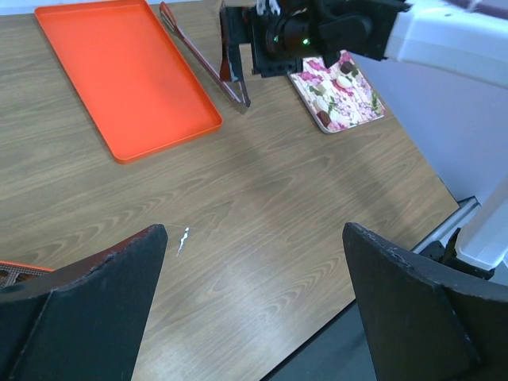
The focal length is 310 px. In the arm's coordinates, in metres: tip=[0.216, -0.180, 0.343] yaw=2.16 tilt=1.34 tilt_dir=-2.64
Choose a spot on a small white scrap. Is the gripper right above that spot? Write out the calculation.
Small white scrap: at (183, 239)
Going straight down, the gripper lands at: (173, 301)
Gap right in the picture ≈ 0.006 m
Gap up in the picture ≈ 0.091 m
Picture right, in the arm's axes = (cos(yaw), sin(yaw)) = (cos(2.16), sin(2.16)) = (-0.556, 0.831)
Picture up, in the arm's axes = (-sin(yaw), cos(yaw)) = (-0.831, -0.556)
Move = gap right × picture right + gap up × picture up = 0.006 × (-0.556, 0.831) + 0.091 × (-0.831, -0.556) = (-0.079, -0.046) m
Goal = tip + move = (0.216, -0.180) + (-0.079, -0.046) = (0.137, -0.226) m
Distance to move = √((-0.079)² + (-0.046)²) = 0.091 m
Lined up (within 0.02 m)? 0.091 ≥ 0.02, so no
